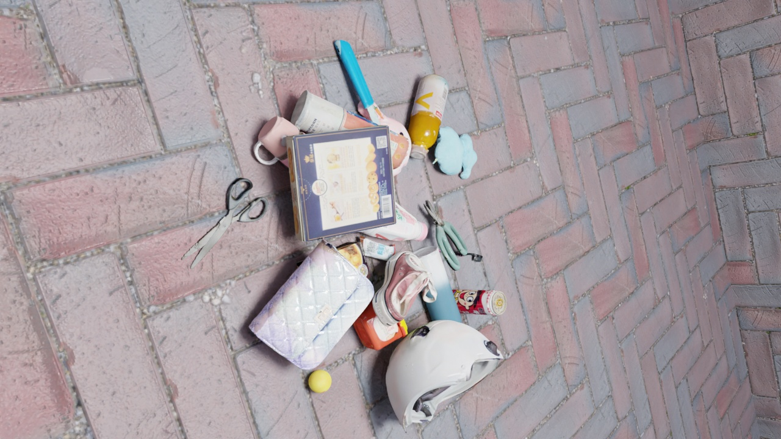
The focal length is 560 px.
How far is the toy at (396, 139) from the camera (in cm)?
113.0
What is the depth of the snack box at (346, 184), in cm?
97.3
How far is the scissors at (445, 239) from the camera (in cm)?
124.3
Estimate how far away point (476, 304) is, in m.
1.198
